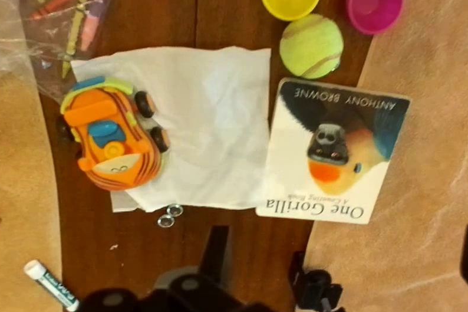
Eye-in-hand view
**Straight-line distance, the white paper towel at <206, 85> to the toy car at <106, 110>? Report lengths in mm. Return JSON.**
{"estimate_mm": 109}

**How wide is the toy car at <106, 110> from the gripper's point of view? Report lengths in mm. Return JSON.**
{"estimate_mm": 81}

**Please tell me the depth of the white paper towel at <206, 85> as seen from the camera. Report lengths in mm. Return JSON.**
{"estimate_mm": 474}

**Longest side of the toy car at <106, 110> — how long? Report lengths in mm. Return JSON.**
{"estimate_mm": 121}

